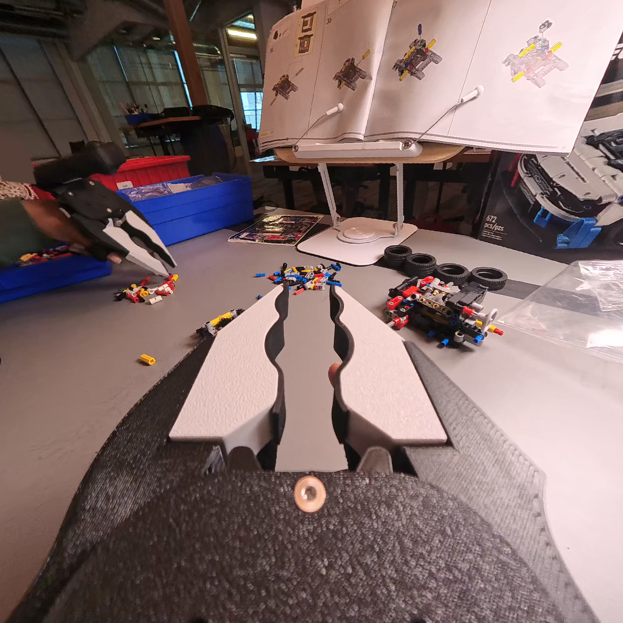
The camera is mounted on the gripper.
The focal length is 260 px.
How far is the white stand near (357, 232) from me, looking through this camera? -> Around 523 mm.
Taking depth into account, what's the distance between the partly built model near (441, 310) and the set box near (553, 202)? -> Estimated: 274 mm.
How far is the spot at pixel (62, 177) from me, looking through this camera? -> About 323 mm from the camera.
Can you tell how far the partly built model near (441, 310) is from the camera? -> The camera is 270 mm from the partly built model near (441, 310).
